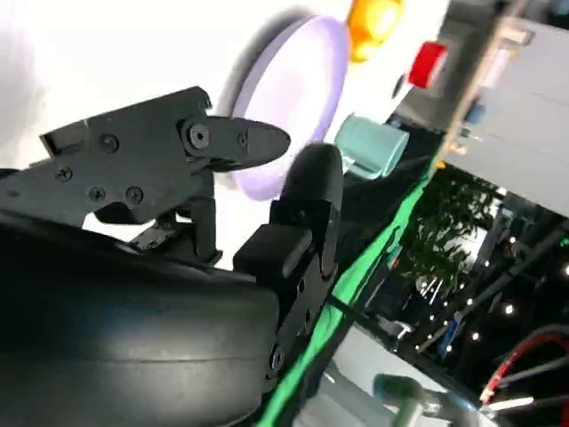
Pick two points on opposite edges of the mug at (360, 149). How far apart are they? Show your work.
Real size ~ 10.9 cm
Edge pixels: (333, 140), (398, 162)
Size in pixels = sqrt((398 - 333)**2 + (162 - 140)**2) = 69 px
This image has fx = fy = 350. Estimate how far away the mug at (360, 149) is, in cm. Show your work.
Distance = focal length * real size / size in pixels = 350 * 10.9 / 69 = 55.3 cm
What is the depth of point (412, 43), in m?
0.65
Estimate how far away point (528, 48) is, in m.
1.67
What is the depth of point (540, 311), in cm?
404.1
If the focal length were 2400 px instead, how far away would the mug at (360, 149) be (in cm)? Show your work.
Distance = focal length * real size / size in pixels = 2400 * 10.9 / 69 = 379.1 cm
